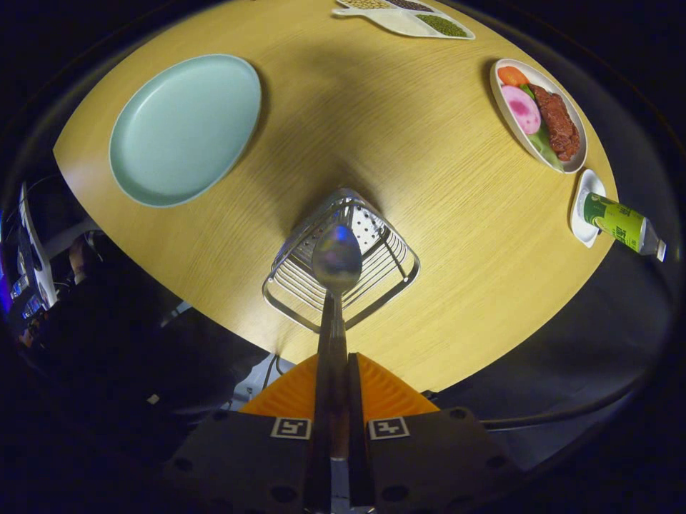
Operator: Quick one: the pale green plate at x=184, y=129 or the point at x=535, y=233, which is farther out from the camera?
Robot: point at x=535, y=233
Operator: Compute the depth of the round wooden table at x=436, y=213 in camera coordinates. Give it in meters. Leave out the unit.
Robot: 0.236
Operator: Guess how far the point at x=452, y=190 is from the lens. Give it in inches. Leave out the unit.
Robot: 8.8
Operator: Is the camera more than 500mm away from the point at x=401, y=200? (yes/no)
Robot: no
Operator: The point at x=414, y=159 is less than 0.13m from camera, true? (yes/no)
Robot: no
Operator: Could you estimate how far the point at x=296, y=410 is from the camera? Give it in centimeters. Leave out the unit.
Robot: 7.4
